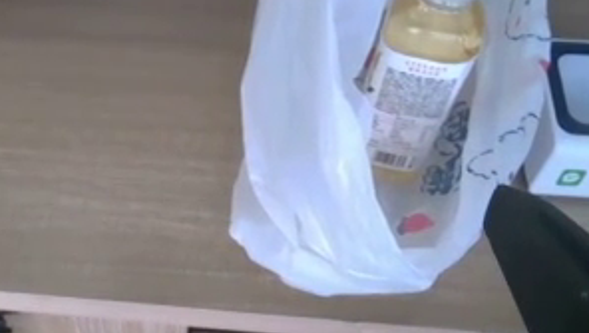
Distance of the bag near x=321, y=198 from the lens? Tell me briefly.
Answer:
The camera sees the bag near x=321, y=198 at a depth of 368 mm.
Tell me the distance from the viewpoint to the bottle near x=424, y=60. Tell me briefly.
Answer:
The depth of the bottle near x=424, y=60 is 442 mm.
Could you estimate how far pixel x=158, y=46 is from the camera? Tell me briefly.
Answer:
The camera sees pixel x=158, y=46 at a depth of 589 mm.
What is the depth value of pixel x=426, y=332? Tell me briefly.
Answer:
Pixel x=426, y=332 is at a depth of 449 mm.
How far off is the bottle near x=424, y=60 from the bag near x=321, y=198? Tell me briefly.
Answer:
Between the bag near x=321, y=198 and the bottle near x=424, y=60, the distance is 128 mm.
